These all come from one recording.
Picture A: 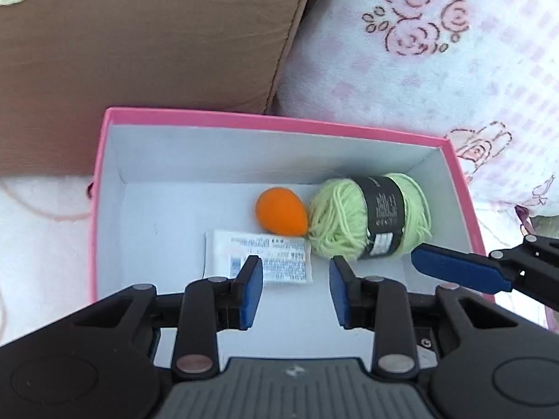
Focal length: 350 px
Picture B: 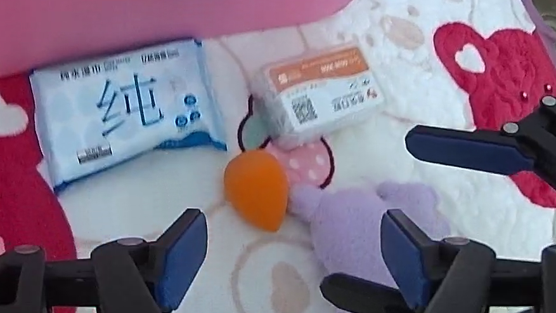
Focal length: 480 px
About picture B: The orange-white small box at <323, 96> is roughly 5.9 cm across.
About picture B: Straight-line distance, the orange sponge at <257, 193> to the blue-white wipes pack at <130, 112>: 9.7 cm.
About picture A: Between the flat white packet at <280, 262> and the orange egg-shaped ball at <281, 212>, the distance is 4.3 cm.
